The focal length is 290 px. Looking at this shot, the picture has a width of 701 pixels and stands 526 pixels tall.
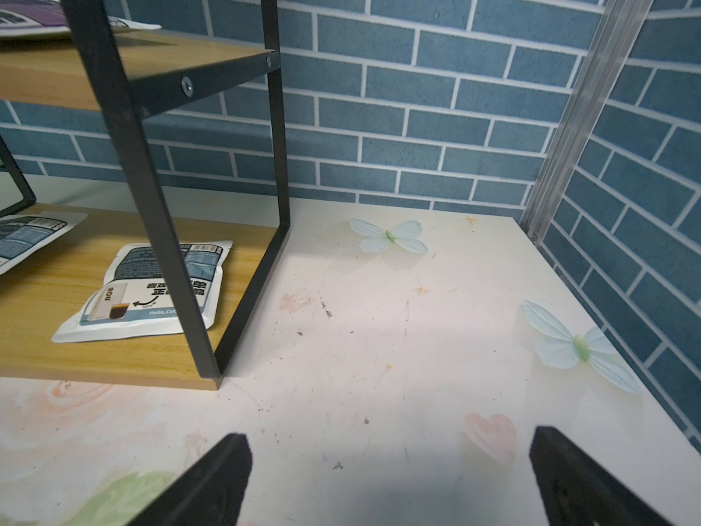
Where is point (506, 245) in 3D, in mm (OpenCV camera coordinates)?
(226, -23, 403)

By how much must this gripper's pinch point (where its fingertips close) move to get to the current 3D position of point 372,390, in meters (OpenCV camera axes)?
(0.007, 0.037, 0.129)

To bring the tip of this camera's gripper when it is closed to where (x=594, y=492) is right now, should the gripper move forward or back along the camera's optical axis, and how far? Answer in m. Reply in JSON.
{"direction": "back", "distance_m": 0.034}

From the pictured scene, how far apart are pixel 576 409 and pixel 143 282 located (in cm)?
36.8

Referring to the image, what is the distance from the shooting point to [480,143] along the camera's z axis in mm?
425

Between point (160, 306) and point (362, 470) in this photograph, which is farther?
point (160, 306)

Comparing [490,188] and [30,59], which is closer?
[30,59]

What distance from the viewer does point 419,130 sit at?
1.389ft

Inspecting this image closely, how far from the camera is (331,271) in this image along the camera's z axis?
13.11 inches

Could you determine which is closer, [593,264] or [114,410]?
[114,410]

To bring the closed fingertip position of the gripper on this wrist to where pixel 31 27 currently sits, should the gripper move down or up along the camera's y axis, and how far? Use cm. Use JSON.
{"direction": "up", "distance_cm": 15.0}

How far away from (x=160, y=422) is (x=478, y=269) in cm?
33.2

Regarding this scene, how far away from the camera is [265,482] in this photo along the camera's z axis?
175 millimetres

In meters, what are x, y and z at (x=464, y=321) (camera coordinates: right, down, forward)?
(0.116, 0.055, 0.284)

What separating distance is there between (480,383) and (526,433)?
0.145 feet

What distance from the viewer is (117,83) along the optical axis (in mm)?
117

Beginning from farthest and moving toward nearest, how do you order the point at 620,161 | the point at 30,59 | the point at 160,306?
1. the point at 620,161
2. the point at 160,306
3. the point at 30,59

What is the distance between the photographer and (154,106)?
0.13 metres

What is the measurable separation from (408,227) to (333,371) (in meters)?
0.25

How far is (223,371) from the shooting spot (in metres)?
0.22

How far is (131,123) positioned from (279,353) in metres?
0.17

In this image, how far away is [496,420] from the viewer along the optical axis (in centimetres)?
20.6

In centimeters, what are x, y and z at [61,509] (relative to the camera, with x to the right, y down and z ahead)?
(-15.0, 12.0, 16.8)

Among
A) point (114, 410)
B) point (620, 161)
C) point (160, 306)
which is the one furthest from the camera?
point (620, 161)

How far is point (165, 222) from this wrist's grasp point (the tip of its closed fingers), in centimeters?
13.1

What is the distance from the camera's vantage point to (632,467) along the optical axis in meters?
0.18

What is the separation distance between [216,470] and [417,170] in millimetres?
443
